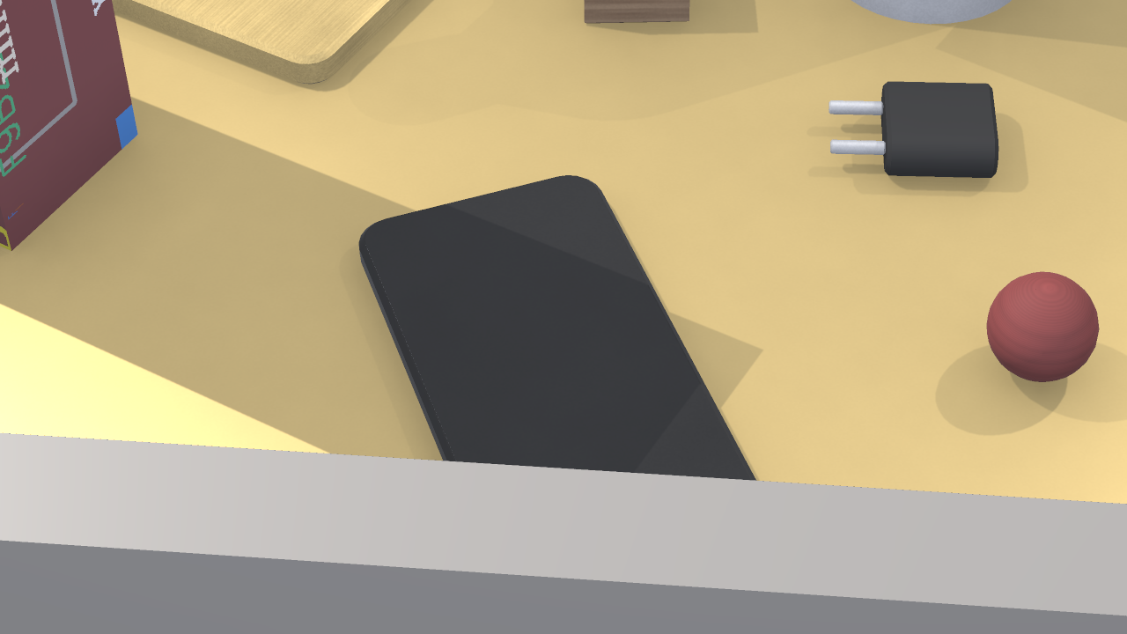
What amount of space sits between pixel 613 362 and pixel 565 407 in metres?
0.022

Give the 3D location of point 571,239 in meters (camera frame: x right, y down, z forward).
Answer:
(0.003, -0.023, 0.703)

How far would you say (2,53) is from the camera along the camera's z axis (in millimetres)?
677

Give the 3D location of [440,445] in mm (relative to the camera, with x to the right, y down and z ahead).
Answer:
(-34, 35, 649)

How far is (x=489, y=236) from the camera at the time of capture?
0.705 m

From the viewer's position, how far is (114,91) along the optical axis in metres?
0.733

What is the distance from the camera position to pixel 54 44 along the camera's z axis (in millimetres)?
697

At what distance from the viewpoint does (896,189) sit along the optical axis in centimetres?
72.8

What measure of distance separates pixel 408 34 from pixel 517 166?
0.077 meters

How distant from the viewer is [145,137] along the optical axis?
2.469 ft

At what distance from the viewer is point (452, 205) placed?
2.346ft

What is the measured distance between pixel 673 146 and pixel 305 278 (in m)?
0.126

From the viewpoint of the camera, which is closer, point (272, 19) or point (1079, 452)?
point (1079, 452)

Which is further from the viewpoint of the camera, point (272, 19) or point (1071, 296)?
point (272, 19)

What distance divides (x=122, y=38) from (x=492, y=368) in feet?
0.680

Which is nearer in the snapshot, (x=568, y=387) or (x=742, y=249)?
(x=568, y=387)

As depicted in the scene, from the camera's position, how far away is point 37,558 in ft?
1.096

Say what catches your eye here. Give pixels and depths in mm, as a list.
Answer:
- ball [1042, 327]: 648 mm
